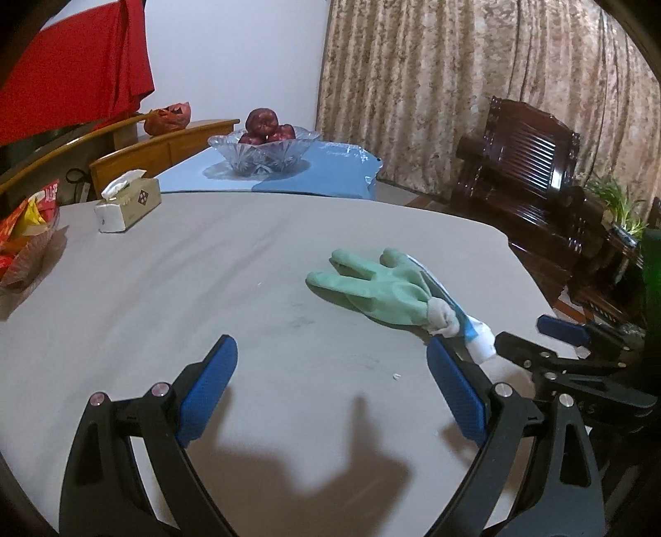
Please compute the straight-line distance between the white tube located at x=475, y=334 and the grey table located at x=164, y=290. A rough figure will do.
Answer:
Close to 12 in.
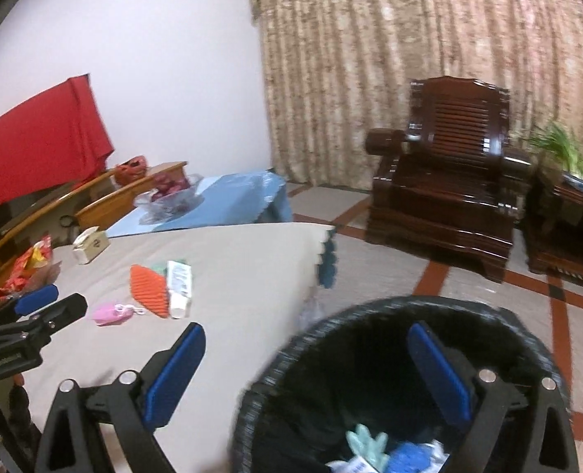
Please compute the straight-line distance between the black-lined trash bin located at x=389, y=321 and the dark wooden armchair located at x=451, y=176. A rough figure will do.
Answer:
Close to 55 in.
